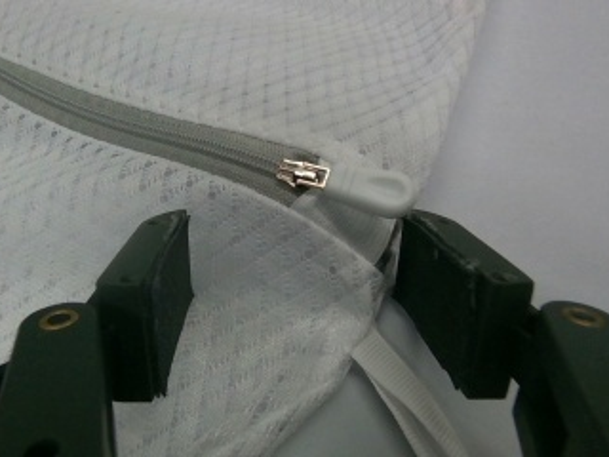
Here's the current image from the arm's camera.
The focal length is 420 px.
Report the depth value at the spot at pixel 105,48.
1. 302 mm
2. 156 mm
2

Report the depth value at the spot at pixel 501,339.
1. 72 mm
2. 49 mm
1

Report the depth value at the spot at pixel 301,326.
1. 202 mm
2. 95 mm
2

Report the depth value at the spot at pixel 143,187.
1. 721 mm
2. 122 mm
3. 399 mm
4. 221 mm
2

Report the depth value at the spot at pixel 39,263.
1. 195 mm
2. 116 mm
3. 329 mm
2

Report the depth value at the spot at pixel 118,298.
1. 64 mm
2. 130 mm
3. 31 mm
1

